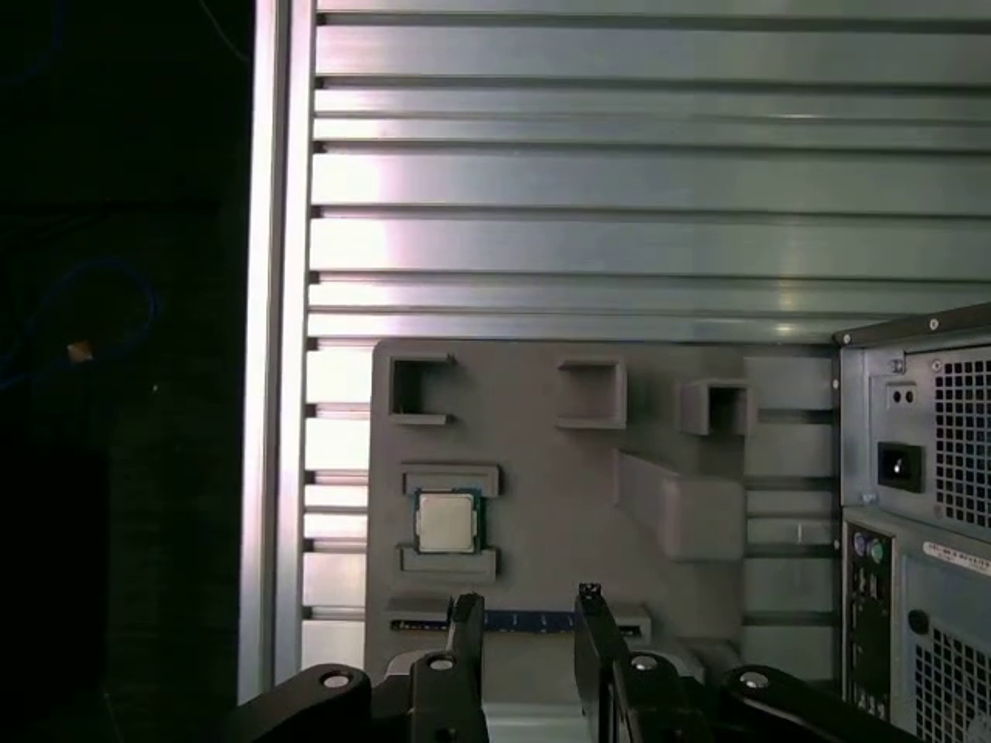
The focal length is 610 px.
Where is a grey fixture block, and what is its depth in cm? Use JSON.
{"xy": [692, 514], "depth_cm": 21.6}
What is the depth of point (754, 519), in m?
0.361
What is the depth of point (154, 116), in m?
1.233
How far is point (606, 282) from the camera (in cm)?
36.7
